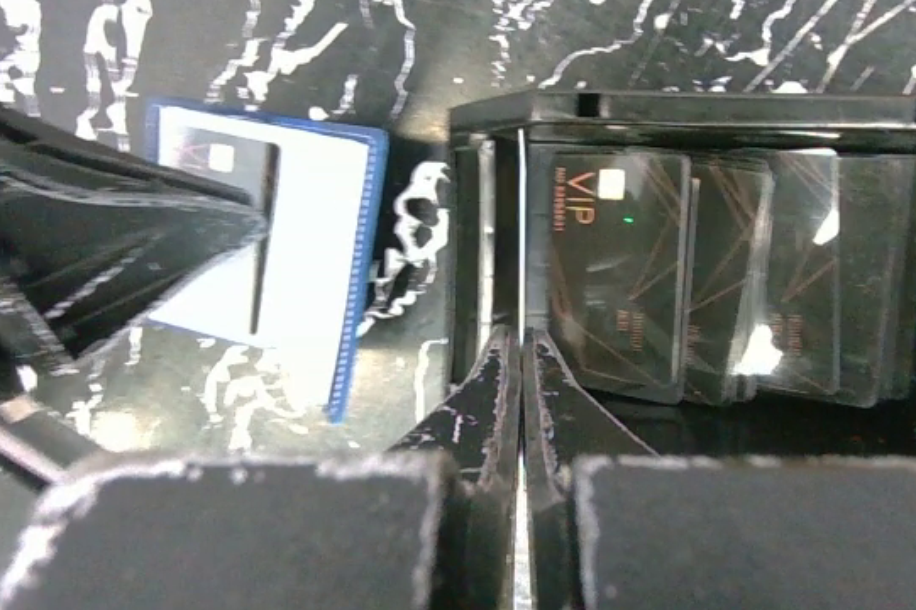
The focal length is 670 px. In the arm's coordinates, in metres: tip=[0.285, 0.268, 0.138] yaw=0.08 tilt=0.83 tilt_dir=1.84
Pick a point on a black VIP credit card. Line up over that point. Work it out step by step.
Black VIP credit card: at (620, 204)
Where the gripper would land: (586, 294)
Gap right in the picture ≈ 0.014 m
Gap up in the picture ≈ 0.035 m
Picture right, in the arm's axes = (cos(yaw), sin(yaw)) = (cos(0.08), sin(0.08)) = (0.997, 0.080)
Picture up, in the arm's axes = (-sin(yaw), cos(yaw)) = (-0.080, 0.997)
Move = gap right * picture right + gap up * picture up = 0.014 * (0.997, 0.080) + 0.035 * (-0.080, 0.997) = (0.011, 0.036) m
New position = tip + move = (0.285, 0.268) + (0.011, 0.036) = (0.296, 0.304) m
Length of the move = sqrt(0.011^2 + 0.036^2) = 0.038 m
Lined up already (within 0.02 m)? 0.038 >= 0.02, so no
